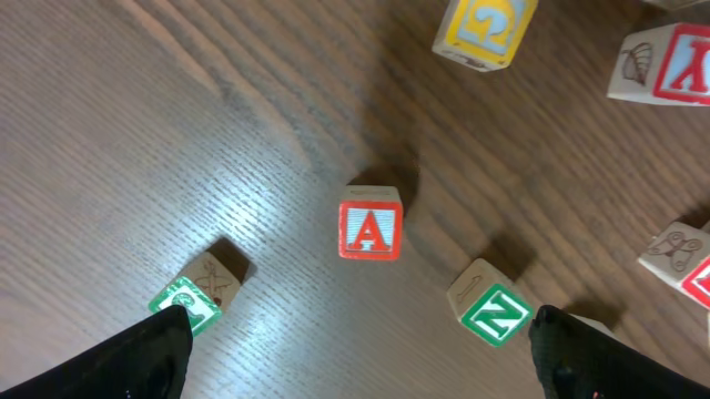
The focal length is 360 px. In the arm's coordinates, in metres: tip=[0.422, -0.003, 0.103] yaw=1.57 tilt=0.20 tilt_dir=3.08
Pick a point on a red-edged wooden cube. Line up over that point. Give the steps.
Red-edged wooden cube: pixel (371, 216)
Where the gripper would land: (353, 226)
Error right in the picture ~ 0.008 m
Error up in the picture ~ 0.005 m
Picture right, in the arm's axes = (cos(yaw), sin(yaw)) = (cos(1.57), sin(1.57)) = (0.001, 1.000)
Picture up, in the arm's axes = (-sin(yaw), cos(yaw)) = (-1.000, 0.001)
Move = error right * picture right + error up * picture up = 0.008 * (0.001, 1.000) + 0.005 * (-1.000, 0.001) = (-0.005, 0.008) m
New position = tip + move = (0.422, -0.003) + (-0.005, 0.008) = (0.417, 0.005) m
Length of the move = sqrt((-0.005)**2 + 0.008**2) = 0.009 m
Lined up before the move (within 0.02 m)? 0.009 < 0.02, so yes
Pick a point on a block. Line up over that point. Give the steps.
Block: pixel (661, 71)
Where the gripper would land: (353, 226)
Error right in the picture ~ 0.131 m
Error up in the picture ~ 0.072 m
Picture right, in the arm's axes = (cos(yaw), sin(yaw)) = (cos(1.57), sin(1.57)) = (0.001, 1.000)
Picture up, in the arm's axes = (-sin(yaw), cos(yaw)) = (-1.000, 0.001)
Move = error right * picture right + error up * picture up = 0.131 * (0.001, 1.000) + 0.072 * (-1.000, 0.001) = (-0.072, 0.131) m
New position = tip + move = (0.422, -0.003) + (-0.072, 0.131) = (0.350, 0.128) m
Length of the move = sqrt((-0.072)**2 + 0.131**2) = 0.149 m
Lined up before the move (within 0.02 m)? 0.149 >= 0.02, so no
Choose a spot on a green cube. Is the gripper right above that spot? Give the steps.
Green cube: pixel (183, 294)
Where the gripper would land: (353, 226)
Error right in the picture ~ -0.088 m
Error up in the picture ~ -0.040 m
Picture right, in the arm's axes = (cos(yaw), sin(yaw)) = (cos(1.57), sin(1.57)) = (0.001, 1.000)
Picture up, in the arm's axes = (-sin(yaw), cos(yaw)) = (-1.000, 0.001)
Move = error right * picture right + error up * picture up = -0.088 * (0.001, 1.000) + (-0.040) * (-1.000, 0.001) = (0.040, -0.088) m
New position = tip + move = (0.422, -0.003) + (0.040, -0.088) = (0.462, -0.091) m
Length of the move = sqrt(0.040**2 + (-0.088)**2) = 0.097 m
Lined up (within 0.02 m)? 0.097 >= 0.02, so no
